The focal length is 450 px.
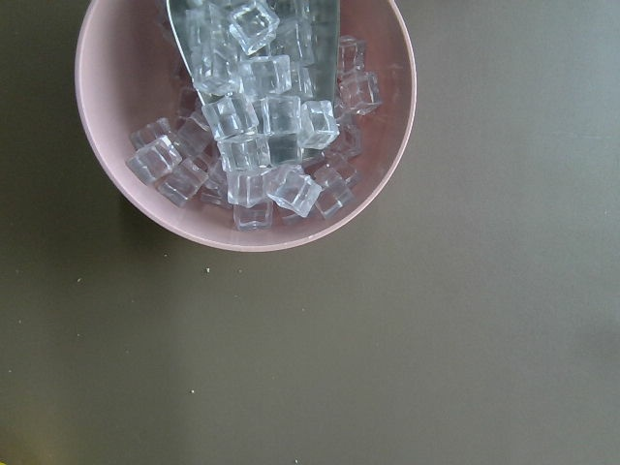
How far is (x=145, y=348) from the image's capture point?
357 mm

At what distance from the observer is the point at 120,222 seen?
1.148ft

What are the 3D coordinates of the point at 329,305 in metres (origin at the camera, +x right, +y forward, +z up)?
(0.016, 0.375, -0.062)

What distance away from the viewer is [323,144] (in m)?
0.285

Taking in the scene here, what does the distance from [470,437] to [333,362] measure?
0.143 metres

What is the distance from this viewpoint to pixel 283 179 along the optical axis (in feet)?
0.926

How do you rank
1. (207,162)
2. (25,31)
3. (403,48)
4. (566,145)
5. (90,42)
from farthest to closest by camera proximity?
(566,145), (25,31), (207,162), (403,48), (90,42)

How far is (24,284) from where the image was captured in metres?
0.343

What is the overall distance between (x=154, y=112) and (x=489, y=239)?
29.2 centimetres

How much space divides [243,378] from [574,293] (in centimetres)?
30.3

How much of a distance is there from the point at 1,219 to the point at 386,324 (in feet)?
1.031

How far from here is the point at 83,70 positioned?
25.3 cm

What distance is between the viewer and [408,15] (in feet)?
1.222

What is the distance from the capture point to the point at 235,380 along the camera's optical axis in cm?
36.7

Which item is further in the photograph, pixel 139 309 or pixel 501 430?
pixel 501 430

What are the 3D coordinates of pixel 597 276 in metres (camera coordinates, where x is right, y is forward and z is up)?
(0.260, 0.406, -0.041)

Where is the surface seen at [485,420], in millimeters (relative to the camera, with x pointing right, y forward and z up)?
(155, 398, -169)

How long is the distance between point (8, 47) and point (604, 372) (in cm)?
57.0

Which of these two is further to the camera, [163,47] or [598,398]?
[598,398]

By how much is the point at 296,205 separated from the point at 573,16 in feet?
1.046

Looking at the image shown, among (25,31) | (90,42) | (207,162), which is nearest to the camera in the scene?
(90,42)

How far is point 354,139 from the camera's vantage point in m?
0.328

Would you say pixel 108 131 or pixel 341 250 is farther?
pixel 341 250
